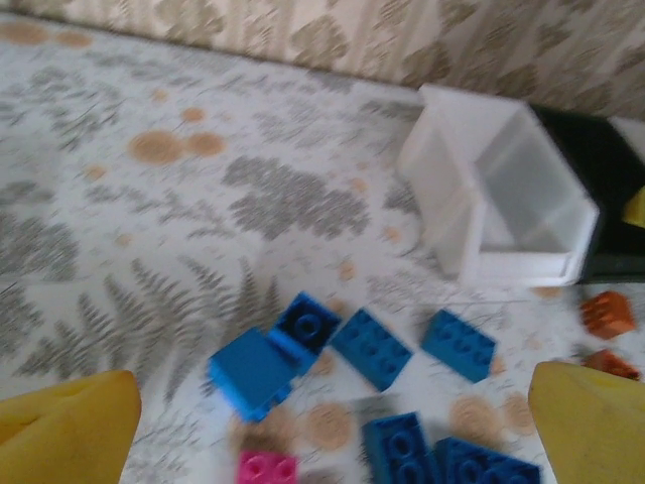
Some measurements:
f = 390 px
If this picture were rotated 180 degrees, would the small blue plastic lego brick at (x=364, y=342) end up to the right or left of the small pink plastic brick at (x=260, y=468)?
Left
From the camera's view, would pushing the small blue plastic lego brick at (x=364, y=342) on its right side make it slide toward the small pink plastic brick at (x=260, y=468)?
Yes
